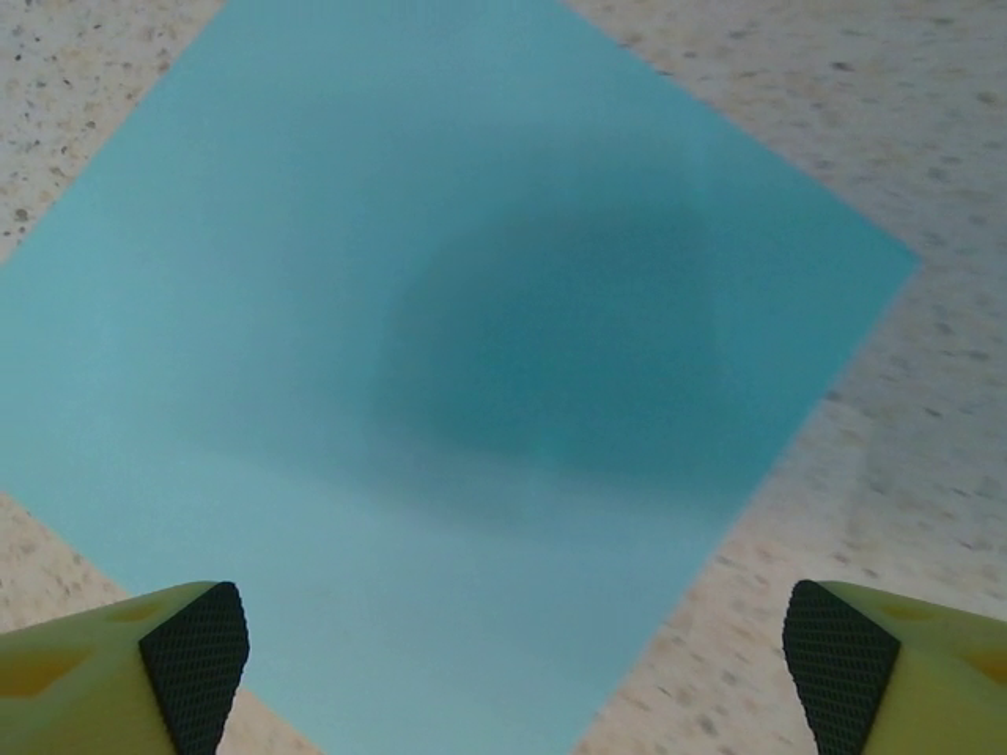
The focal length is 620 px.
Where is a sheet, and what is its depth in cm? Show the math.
Location: (471, 360)
Edge pixels: (110, 142), (701, 562)
Size in the image = √((701 − 110)² + (562 − 142)²) = 725 px
Real size ≈ 18.9 cm
Distance = focal length × real size / size in the image = 620 × 18.9 / 725 = 16.2 cm
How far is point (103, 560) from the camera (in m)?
0.15
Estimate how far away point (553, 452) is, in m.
0.16
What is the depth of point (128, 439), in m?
0.15
